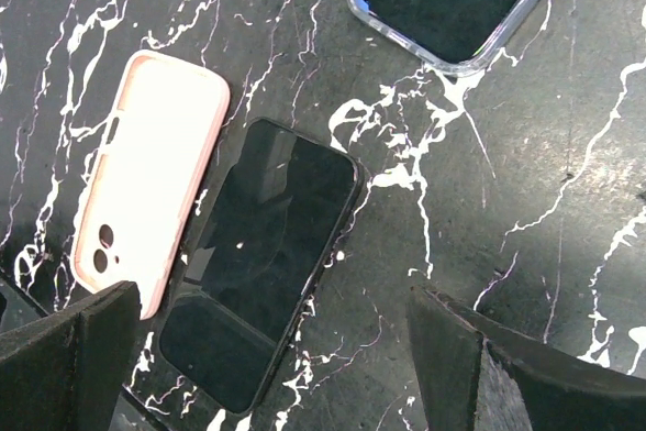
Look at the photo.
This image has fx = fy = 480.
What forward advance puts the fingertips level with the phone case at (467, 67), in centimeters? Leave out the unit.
9

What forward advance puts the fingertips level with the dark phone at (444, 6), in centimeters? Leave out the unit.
12

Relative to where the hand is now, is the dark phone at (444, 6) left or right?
right

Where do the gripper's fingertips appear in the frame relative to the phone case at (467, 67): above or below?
below

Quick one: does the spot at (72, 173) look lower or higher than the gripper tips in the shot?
higher

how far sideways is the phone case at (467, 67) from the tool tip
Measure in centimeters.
right by 8

